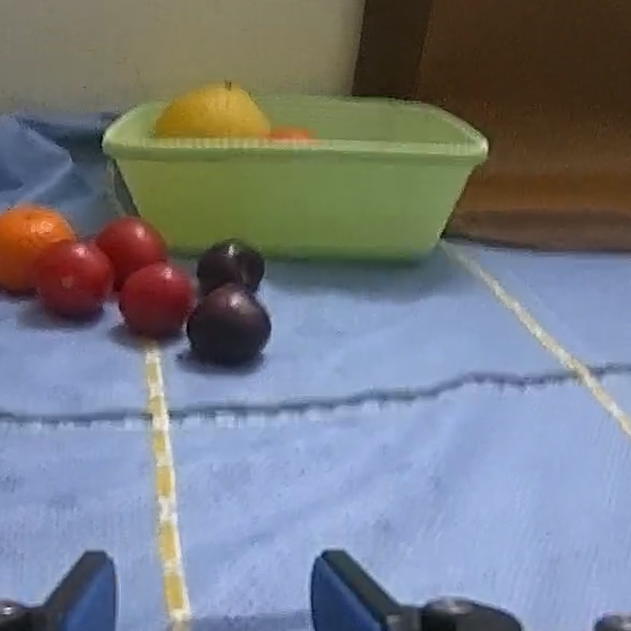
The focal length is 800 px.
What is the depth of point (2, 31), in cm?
41.9
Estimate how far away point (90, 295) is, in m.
0.282
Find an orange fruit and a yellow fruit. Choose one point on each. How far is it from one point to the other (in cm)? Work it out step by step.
Orange fruit: at (25, 231), depth: about 29.7 cm
Yellow fruit: at (215, 111), depth: about 40.5 cm
Gap across the image: about 11.2 cm
Depth gap = 40.5 - 29.7 = 10.8 cm
Total distance = sqrt(gap across the image^2 + depth gap^2) = sqrt(11.2^2 + 10.8^2) = 15.6 cm
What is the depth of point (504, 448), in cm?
23.0
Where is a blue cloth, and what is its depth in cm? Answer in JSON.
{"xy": [566, 440], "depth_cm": 23.5}
